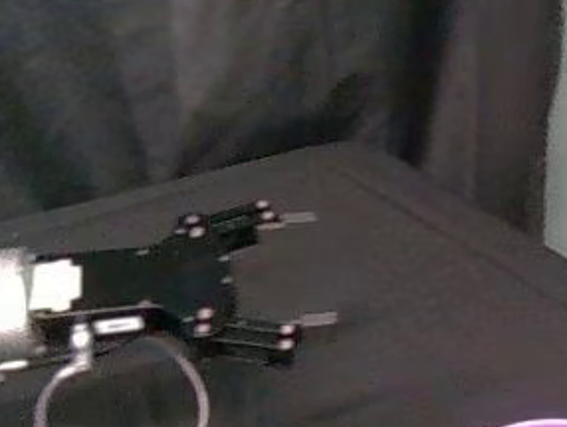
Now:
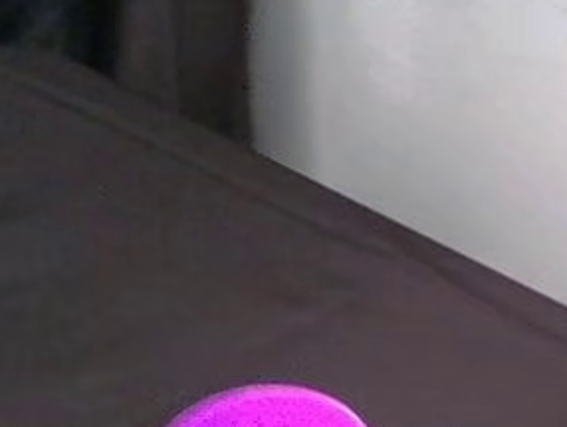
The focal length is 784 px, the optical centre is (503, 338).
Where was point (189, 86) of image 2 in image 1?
[486, 172]
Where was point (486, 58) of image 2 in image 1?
out of view
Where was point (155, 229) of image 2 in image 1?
[485, 342]
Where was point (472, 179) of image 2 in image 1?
out of view
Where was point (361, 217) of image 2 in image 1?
out of view
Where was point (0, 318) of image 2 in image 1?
out of view
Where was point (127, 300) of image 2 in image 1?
[469, 419]
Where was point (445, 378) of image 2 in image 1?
out of view
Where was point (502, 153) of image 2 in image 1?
out of view
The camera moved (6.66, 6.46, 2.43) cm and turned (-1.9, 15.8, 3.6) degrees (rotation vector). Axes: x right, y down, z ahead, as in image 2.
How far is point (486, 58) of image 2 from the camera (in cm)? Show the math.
Match in image 1: out of view, so can't triangulate
Depth by eye ≈ 78.9 cm
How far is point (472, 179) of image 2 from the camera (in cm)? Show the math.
Match in image 1: out of view, so can't triangulate
Depth by eye ≈ 86.9 cm
